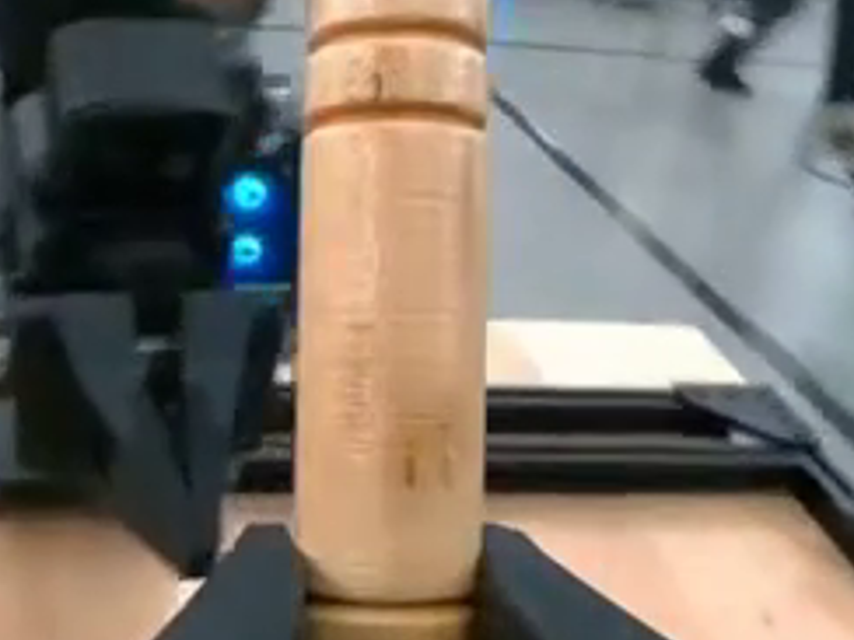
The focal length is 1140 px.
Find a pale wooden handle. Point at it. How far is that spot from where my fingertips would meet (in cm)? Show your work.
Where the fingertips would meet: pixel (396, 586), depth ≈ 10.9 cm
Pale wooden handle: pixel (397, 183), depth ≈ 9.7 cm
Ahead = object depth - fingertip depth = 9.7 - 10.9 = -1.2 cm
Right of the fingertips ≈ -0.1 cm
Down from the fingertips ≈ -3.6 cm
Distance = √(ahead² + right² + down²) = √((-1.2)² + (-0.1)² + (-3.6)²) = 3.8 cm
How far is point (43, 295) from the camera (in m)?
0.303
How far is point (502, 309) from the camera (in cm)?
276.1
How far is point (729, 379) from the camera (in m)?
0.697
